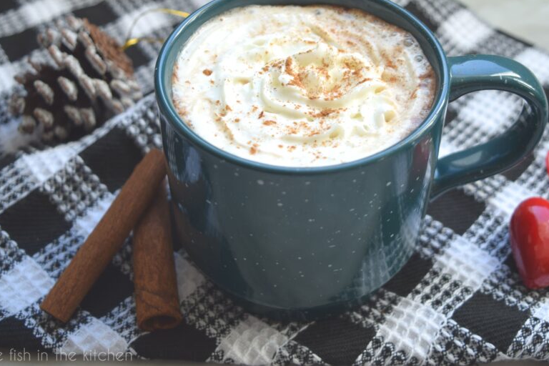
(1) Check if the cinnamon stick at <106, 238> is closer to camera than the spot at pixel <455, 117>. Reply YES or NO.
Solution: YES.
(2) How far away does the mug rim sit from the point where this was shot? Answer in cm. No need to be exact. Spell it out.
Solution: Thirty-two centimetres.
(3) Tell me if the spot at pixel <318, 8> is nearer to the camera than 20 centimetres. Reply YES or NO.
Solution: NO.
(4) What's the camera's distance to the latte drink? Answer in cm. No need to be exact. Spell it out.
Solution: Thirty-six centimetres.
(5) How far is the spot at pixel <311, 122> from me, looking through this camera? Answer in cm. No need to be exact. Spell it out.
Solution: Thirty-five centimetres.
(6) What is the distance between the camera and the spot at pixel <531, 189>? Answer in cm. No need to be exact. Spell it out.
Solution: Forty-two centimetres.
